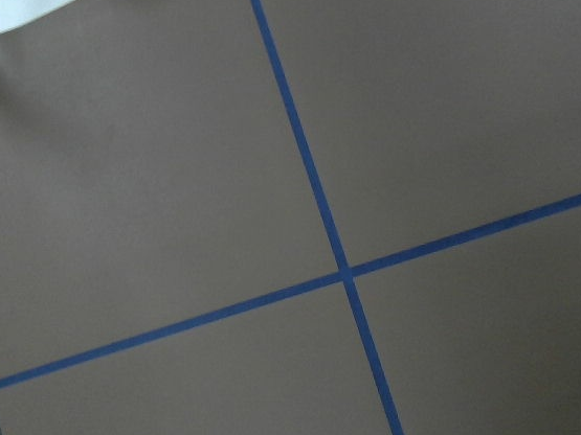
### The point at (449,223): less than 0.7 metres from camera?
yes

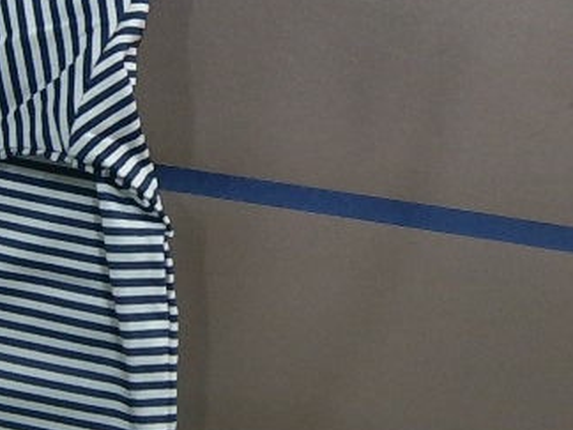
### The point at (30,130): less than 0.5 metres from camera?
yes

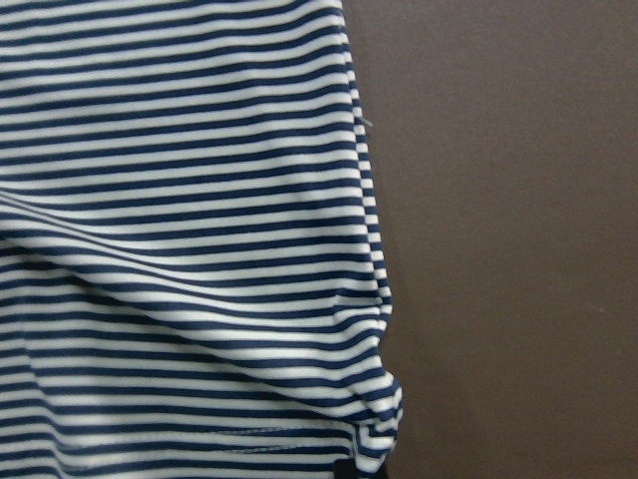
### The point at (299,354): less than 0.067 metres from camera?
no

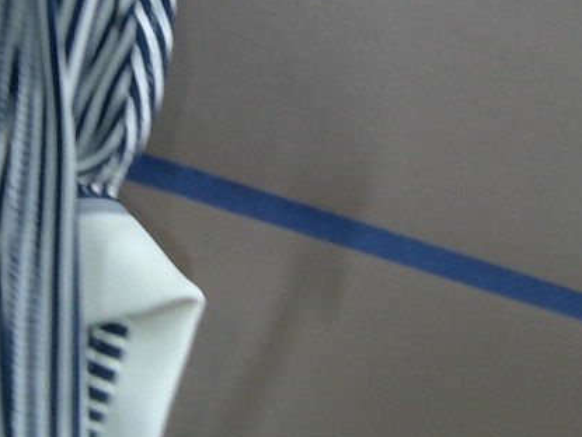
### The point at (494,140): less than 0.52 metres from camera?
yes

